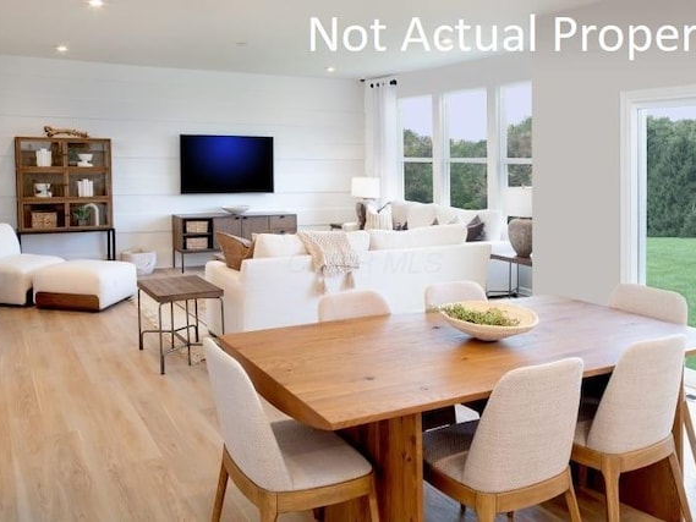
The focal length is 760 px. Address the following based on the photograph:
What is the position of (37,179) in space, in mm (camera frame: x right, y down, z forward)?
(-3724, -983, 9140)

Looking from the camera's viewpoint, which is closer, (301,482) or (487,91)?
(301,482)

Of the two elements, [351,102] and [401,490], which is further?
[351,102]

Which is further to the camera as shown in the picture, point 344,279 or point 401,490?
point 344,279

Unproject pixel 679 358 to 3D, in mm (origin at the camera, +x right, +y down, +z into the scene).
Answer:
(1146, 338, 2591)

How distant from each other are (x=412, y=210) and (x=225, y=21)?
11.8 feet

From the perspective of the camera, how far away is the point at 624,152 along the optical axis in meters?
5.18

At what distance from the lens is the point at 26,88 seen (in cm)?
901

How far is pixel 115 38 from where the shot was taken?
7509 millimetres

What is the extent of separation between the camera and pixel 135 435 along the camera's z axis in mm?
4024

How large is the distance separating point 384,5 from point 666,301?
3470 mm

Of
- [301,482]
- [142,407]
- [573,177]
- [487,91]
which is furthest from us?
[487,91]

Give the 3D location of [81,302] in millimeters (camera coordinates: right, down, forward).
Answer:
(-2527, 394, 7217)

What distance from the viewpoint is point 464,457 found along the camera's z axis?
2.52 meters

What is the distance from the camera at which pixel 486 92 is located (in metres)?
8.70

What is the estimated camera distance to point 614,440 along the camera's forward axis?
2597 mm

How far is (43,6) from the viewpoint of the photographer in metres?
6.03

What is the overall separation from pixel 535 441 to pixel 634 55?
3.64m

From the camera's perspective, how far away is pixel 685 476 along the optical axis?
11.2 feet

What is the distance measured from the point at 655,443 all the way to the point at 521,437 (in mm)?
718

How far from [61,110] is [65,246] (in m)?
1.66

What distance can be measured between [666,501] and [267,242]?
343 centimetres

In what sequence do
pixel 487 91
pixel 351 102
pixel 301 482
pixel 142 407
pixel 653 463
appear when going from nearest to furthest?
pixel 301 482 < pixel 653 463 < pixel 142 407 < pixel 487 91 < pixel 351 102
